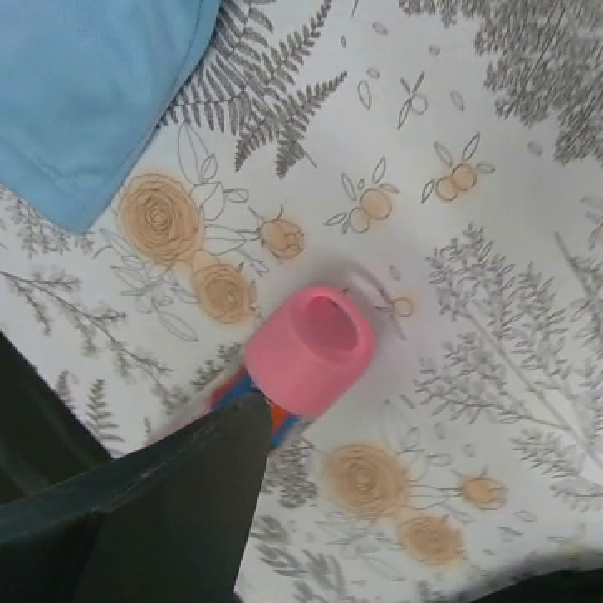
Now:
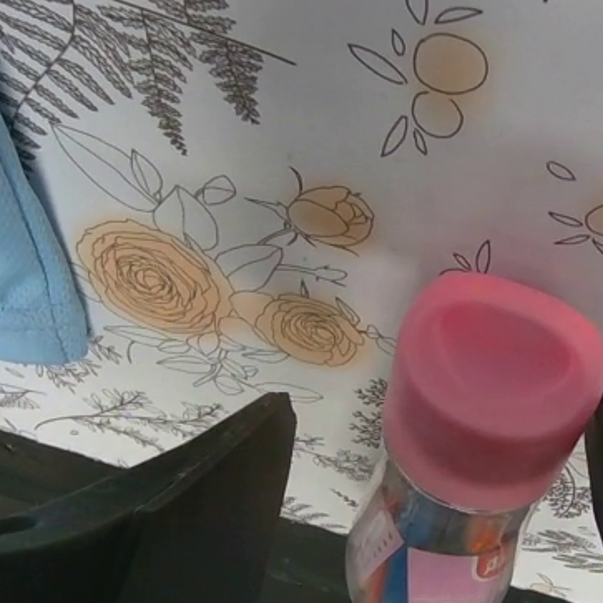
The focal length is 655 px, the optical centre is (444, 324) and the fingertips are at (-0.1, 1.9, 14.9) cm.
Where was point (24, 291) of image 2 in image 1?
[89, 179]
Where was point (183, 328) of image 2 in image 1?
[150, 253]
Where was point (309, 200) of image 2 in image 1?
[278, 224]
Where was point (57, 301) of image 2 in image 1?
[99, 196]
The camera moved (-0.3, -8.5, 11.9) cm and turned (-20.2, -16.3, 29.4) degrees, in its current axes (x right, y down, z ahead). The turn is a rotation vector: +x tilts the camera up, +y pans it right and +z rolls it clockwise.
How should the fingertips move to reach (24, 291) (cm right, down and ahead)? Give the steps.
Match in image 1: (89, 179)
Lens distortion: small
With the camera's turn undone = (89, 179) rotated by (20.2, 16.3, -29.4) degrees = (196, 105)
Shift in y = 105 - 291 = -186 px
Pixels from centre = 105 - 324 = -219 px
Depth = (focal length * move down - pixels from centre * move ahead) / shift = (655 * (-8.5) - (-219) * 11.9) / (-186) = (-5567.5 - (-2606.1)) / (-186) = -2961.4 / (-186) = 15.9 cm
Right of the camera = (x - centre x) * depth / focal length = (24 - 444) * 15.9 / 655 = -10.2 cm
Down from the camera = (y - centre y) * depth / focal length = (291 - 324) * 15.9 / 655 = -0.8 cm
Offset = (right, down, depth) - fingertips = (-10.2, -0.8, 15.9) - (-0.1, 1.9, 14.9) = (-10.1, -2.7, 1.0) cm
Is that point where the fingertips would close? no
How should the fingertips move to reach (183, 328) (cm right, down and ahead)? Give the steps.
Match in image 1: (150, 253)
Lens distortion: small
With the camera's turn undone = (150, 253) rotated by (20.2, 16.3, -29.4) degrees = (282, 138)
Shift in y = 138 - 328 = -190 px
Pixels from centre = 138 - 324 = -186 px
Depth = (focal length * move down - pixels from centre * move ahead) / shift = (655 * (-8.5) - (-186) * 11.9) / (-190) = (-5567.5 - (-2213.4)) / (-190) = -3354.1 / (-190) = 17.7 cm
Right of the camera = (x - centre x) * depth / focal length = (183 - 444) * 17.7 / 655 = -7.1 cm
Down from the camera = (y - centre y) * depth / focal length = (328 - 324) * 17.7 / 655 = 0.1 cm
Offset = (right, down, depth) - fingertips = (-7.1, 0.1, 17.7) - (-0.1, 1.9, 14.9) = (-7.0, -1.8, 2.8) cm
Is that point where the fingertips would close? no
